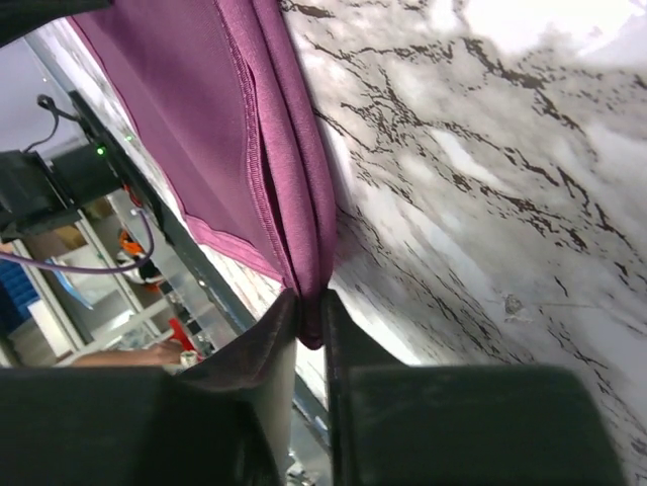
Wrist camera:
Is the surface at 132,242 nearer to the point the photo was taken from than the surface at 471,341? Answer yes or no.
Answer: no
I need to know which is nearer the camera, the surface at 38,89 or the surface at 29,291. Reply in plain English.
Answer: Looking at the surface at 38,89 and the surface at 29,291, the camera sits closer to the surface at 38,89.
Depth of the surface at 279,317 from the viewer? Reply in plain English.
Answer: Measured from the camera, the surface at 279,317 is 11.3 cm away.
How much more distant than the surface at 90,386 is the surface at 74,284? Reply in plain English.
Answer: The depth offset of the surface at 74,284 relative to the surface at 90,386 is 215.0 cm.
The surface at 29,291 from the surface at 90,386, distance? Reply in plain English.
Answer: From the surface at 29,291 to the surface at 90,386 it is 268.0 cm.
